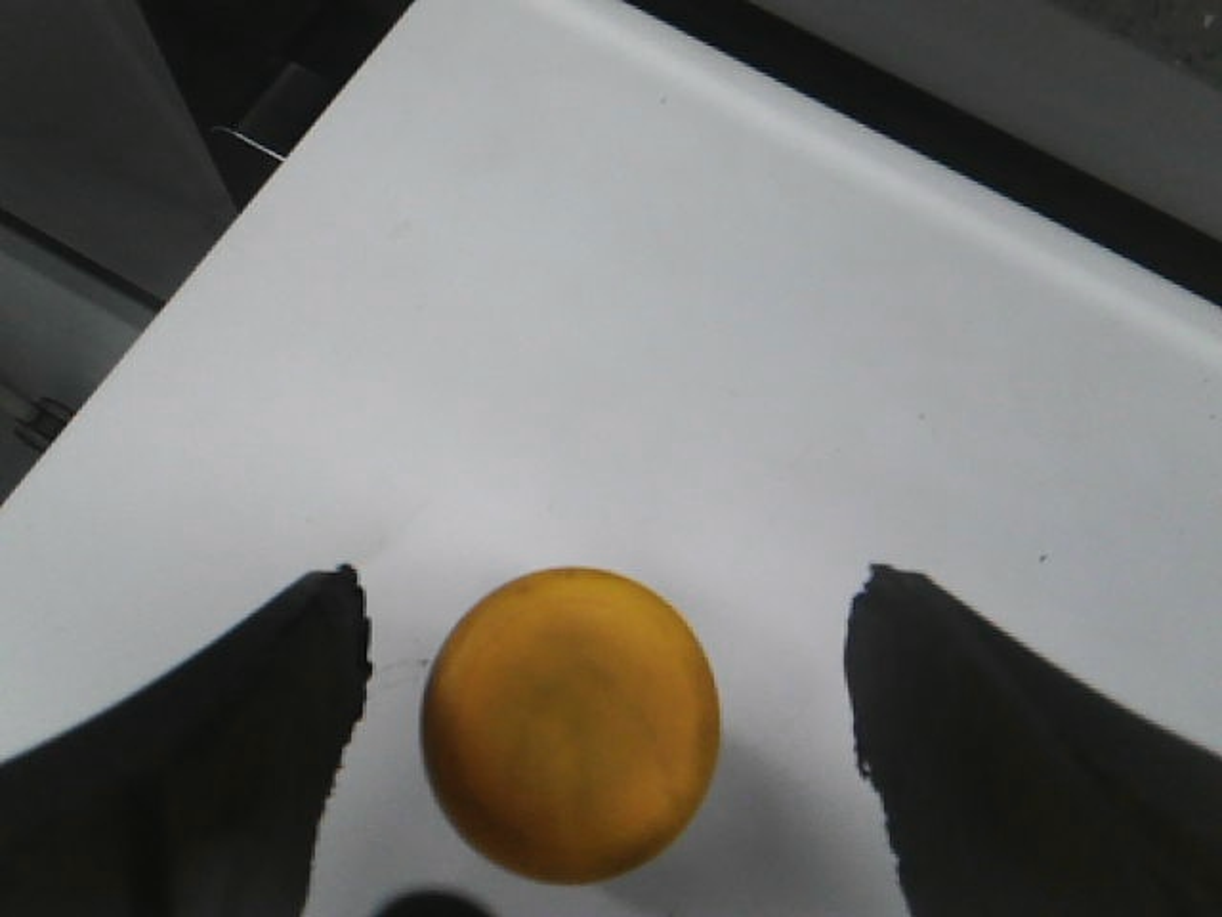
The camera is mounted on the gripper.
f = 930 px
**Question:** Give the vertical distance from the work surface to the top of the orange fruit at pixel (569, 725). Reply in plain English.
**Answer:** Measured up from the work surface, the highest point of the orange fruit at pixel (569, 725) is at 7.5 centimetres.

